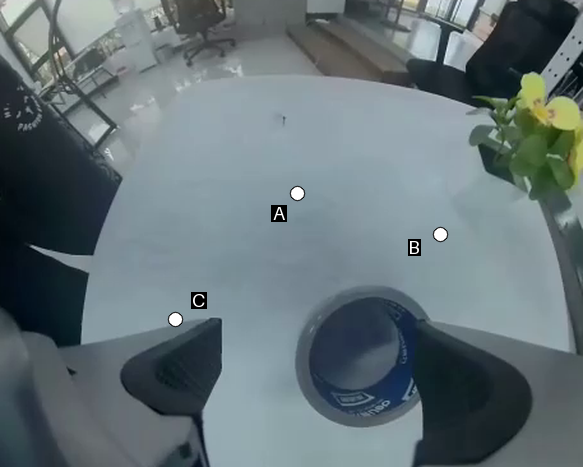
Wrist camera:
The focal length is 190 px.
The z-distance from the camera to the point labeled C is 166mm.
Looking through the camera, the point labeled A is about 197mm away.
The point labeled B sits 166mm from the camera.
